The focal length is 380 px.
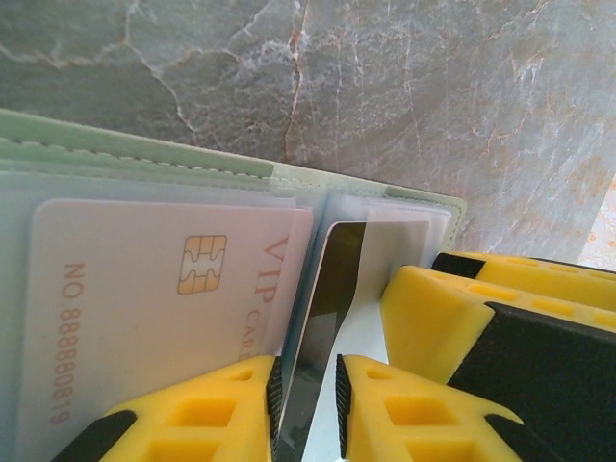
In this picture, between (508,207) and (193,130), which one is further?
(508,207)

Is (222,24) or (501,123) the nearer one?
(222,24)

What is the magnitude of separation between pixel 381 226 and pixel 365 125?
0.088 ft

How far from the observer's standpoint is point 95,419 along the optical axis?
6.5cm

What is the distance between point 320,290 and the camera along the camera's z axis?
0.093m

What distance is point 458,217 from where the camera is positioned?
6.15 inches

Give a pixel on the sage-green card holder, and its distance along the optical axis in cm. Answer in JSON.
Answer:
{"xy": [107, 146], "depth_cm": 5.7}

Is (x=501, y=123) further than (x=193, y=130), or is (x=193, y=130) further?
(x=501, y=123)

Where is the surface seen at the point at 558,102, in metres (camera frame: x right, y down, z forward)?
(0.133, -0.068, 0.196)

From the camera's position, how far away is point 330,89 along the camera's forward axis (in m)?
0.084

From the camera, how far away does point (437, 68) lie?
109 mm

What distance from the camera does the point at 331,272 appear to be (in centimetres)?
9.4

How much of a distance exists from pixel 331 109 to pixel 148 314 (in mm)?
58

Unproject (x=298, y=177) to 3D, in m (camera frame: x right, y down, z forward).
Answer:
(-0.001, -0.012, 0.086)

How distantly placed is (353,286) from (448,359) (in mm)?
31

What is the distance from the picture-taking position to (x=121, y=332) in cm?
6.3

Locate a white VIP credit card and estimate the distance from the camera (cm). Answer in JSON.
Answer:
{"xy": [145, 319], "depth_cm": 6.5}

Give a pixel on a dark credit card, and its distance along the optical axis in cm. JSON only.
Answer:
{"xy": [322, 308], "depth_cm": 9.7}

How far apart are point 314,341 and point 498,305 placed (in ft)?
0.148

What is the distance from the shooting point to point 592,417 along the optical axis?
0.066 metres
